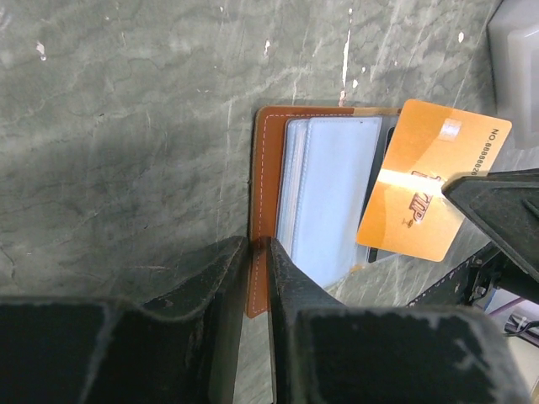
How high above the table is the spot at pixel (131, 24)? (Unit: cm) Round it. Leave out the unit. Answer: 0
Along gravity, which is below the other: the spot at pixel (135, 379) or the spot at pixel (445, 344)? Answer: spot at pixel (135, 379)
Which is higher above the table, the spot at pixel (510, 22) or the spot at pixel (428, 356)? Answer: spot at pixel (428, 356)
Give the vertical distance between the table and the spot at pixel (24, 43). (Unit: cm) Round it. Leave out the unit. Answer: 0
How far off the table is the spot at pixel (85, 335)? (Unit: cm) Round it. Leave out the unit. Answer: 8
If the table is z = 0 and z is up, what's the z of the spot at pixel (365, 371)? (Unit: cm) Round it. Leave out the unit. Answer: 10
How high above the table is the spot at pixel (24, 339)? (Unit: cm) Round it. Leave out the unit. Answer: 8
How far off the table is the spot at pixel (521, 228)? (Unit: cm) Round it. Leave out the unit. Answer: 7
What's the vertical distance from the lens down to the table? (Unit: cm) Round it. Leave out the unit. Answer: 11
